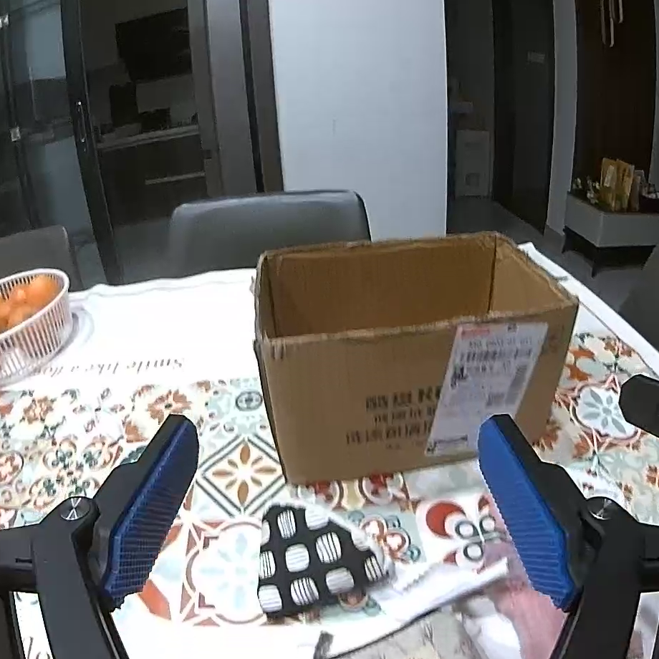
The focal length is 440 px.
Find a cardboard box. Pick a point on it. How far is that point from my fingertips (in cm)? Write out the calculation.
Where the fingertips would meet: at (336, 419), depth ≈ 13.1 cm
Cardboard box: at (388, 349), depth ≈ 28.3 cm
Ahead = object depth - fingertip depth = 28.3 - 13.1 = 15.2 cm
Right of the fingertips ≈ 3.3 cm
Down from the fingertips ≈ -0.6 cm
Straight-line distance = sqrt(ahead^2 + right^2 + down^2) = sqrt(15.2^2 + 3.3^2 + (-0.6)^2) = 15.6 cm
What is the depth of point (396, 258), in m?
0.41
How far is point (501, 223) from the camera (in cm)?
304.1
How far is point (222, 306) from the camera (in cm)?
63.8
